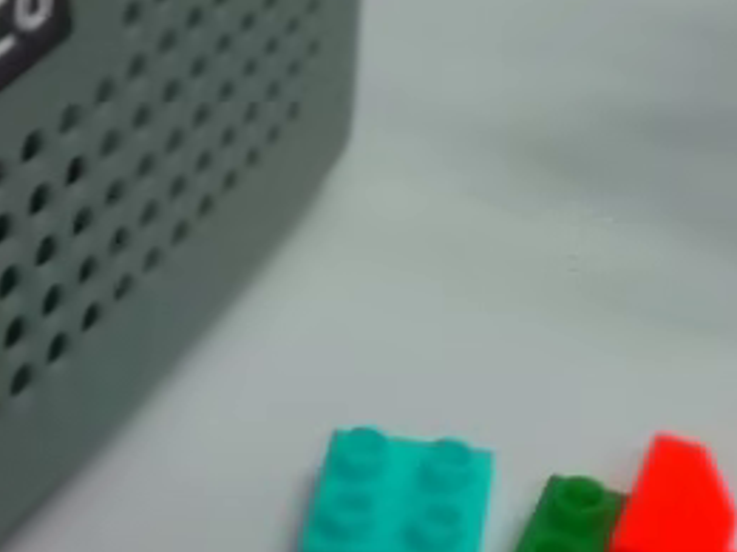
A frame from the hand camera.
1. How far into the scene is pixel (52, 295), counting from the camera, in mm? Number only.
296
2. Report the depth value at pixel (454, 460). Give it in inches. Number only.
12.7
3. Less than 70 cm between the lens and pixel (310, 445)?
yep
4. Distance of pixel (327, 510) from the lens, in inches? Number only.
12.1
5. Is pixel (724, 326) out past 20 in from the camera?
nope
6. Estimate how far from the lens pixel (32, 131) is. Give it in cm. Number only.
27.3
